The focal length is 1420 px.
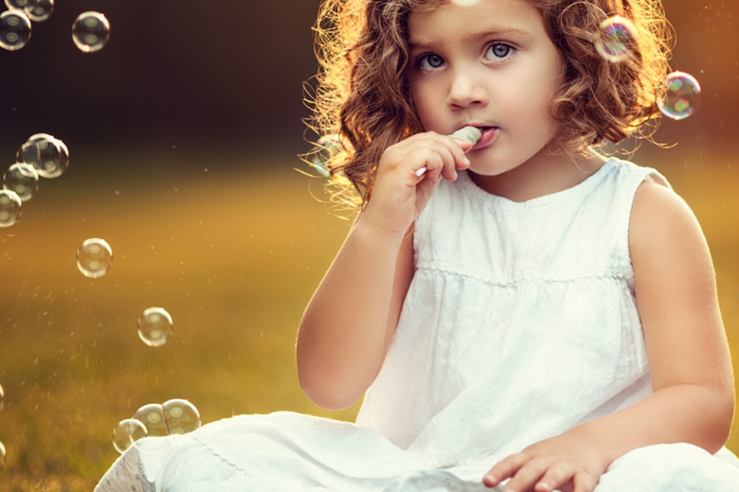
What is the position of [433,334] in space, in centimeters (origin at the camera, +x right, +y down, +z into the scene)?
(12, 17, 271)

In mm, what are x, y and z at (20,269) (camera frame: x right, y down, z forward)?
(-2581, 167, 10679)

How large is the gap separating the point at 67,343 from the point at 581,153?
14.7 ft

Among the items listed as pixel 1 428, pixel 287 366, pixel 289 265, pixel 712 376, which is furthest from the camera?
pixel 289 265

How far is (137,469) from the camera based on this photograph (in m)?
2.59

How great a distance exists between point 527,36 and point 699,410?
2.42 feet

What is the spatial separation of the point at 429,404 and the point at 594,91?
2.21ft

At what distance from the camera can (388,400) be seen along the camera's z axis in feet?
9.03

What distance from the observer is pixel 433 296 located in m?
2.72

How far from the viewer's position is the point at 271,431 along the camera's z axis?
2.50 m

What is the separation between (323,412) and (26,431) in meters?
1.90

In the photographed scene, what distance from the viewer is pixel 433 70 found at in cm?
258

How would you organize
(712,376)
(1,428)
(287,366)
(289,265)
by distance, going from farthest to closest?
(289,265)
(287,366)
(1,428)
(712,376)

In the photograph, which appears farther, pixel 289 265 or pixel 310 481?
pixel 289 265

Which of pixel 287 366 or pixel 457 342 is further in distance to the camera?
pixel 287 366

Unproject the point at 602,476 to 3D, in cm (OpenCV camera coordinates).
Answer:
(37, 37, 226)

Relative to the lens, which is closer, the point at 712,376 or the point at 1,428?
the point at 712,376

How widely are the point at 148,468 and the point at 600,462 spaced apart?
803 mm

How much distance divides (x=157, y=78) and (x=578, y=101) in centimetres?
1394

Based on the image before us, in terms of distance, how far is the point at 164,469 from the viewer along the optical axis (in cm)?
250

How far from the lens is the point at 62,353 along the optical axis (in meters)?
6.32

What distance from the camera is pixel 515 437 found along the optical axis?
2.51 meters

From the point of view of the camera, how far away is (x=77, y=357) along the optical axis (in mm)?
6253
